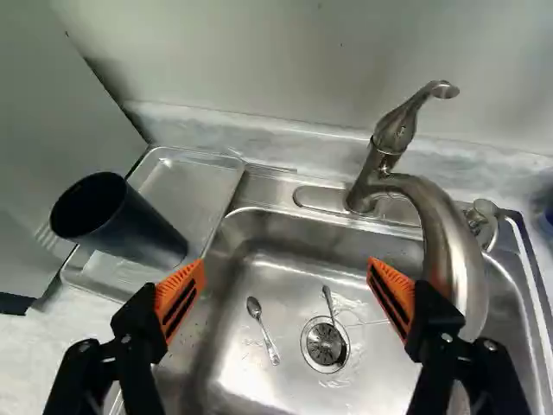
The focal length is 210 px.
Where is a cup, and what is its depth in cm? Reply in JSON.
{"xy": [121, 221], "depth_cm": 23.0}
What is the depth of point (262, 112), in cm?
40.7
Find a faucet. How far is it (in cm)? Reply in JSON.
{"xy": [441, 234], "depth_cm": 16.6}
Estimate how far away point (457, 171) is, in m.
0.38
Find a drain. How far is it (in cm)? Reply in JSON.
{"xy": [327, 344], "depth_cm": 48.3}
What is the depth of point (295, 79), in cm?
33.9
